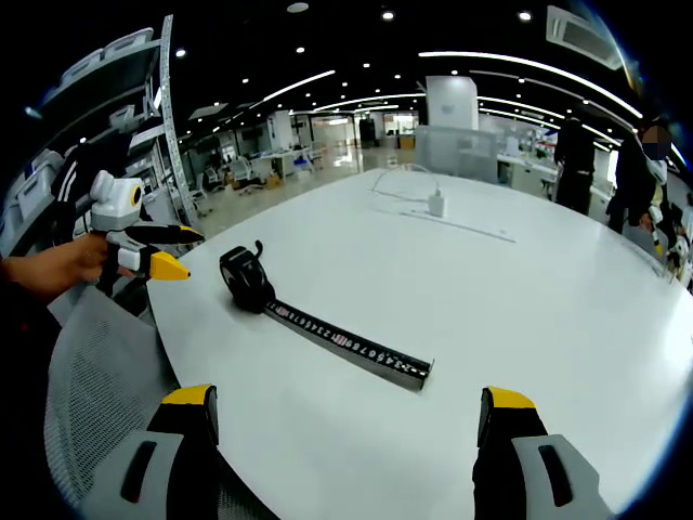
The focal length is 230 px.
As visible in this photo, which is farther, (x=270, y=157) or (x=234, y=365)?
(x=270, y=157)

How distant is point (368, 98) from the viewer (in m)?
4.736

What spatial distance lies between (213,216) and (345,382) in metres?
3.800

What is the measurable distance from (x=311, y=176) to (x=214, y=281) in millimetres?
4463

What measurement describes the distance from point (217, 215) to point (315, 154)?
9.522 ft

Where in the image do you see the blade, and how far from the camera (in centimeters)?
(347, 345), 24.1 centimeters

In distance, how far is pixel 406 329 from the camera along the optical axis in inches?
10.29

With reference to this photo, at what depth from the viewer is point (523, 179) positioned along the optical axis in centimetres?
271.0

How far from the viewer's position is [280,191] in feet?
12.108

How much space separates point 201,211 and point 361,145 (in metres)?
4.101

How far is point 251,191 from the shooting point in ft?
13.121

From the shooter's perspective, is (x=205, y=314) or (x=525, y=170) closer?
(x=205, y=314)

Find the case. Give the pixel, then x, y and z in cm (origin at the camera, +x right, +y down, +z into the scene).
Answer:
(244, 276), at (-14.1, 0.2, 28.3)

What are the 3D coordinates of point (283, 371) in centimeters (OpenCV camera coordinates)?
(-7.3, 10.5, 22.9)

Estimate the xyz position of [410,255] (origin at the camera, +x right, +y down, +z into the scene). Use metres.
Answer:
(0.109, -0.036, 0.397)

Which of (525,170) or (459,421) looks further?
(525,170)

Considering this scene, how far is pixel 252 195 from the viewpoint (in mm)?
3744

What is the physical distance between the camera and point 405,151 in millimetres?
5155

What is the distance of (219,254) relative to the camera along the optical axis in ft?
1.600
